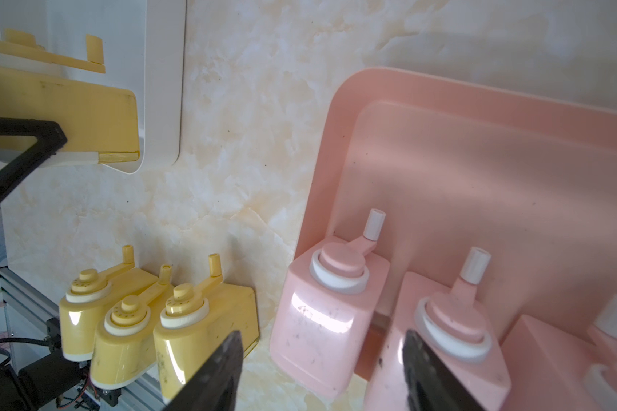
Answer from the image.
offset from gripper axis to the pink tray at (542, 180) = 13.3 centimeters right, 3.6 centimeters up.
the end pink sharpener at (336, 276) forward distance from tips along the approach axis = 3.9 centimeters.
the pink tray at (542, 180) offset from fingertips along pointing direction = 7.8 centimeters.
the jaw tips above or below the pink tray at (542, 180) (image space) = Below.
